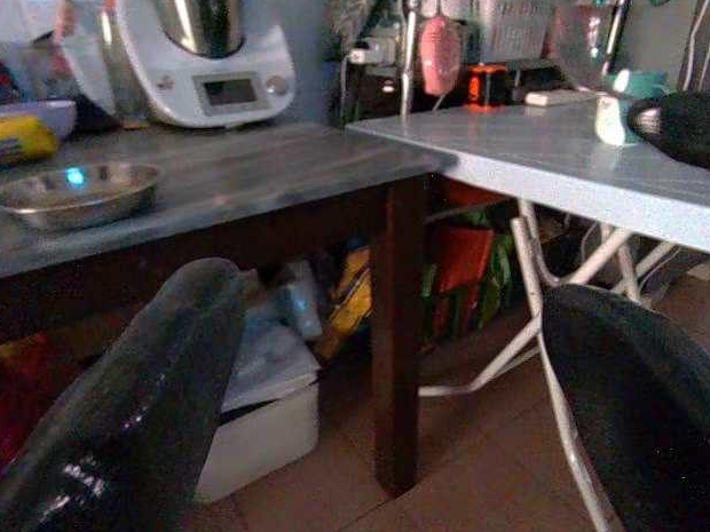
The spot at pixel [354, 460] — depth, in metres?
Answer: 1.054 metres
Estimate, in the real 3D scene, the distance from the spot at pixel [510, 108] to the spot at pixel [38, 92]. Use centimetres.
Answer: 95.2 centimetres
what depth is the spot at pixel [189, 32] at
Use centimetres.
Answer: 83.3 centimetres
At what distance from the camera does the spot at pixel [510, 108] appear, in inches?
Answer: 39.0 inches
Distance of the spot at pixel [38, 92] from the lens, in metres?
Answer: 0.897 metres
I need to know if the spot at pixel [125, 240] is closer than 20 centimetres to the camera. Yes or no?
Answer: no
